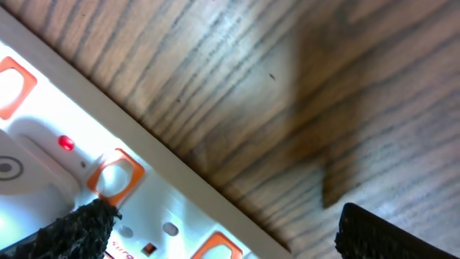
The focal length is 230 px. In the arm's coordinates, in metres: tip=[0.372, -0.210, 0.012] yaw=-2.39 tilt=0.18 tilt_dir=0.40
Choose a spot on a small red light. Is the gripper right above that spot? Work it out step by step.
Small red light: pixel (67, 142)
Spot straight below the gripper: (234, 187)
Offset right in the picture ~ -0.064 m
Offset up in the picture ~ 0.028 m
Picture right, in the arm's axes = (cos(yaw), sin(yaw)) = (cos(-2.39), sin(-2.39)) = (-0.731, -0.683)
Picture up, in the arm's axes = (-sin(yaw), cos(yaw)) = (0.683, -0.731)
Move = offset right * picture right + offset up * picture up = -0.064 * (-0.731, -0.683) + 0.028 * (0.683, -0.731) = (0.066, 0.023) m
Target = tip + move = (0.372, -0.210) + (0.066, 0.023) = (0.438, -0.187) m
Length of the move = sqrt(0.066**2 + 0.023**2) = 0.070 m
Lined up (within 0.02 m)? 0.070 >= 0.02, so no
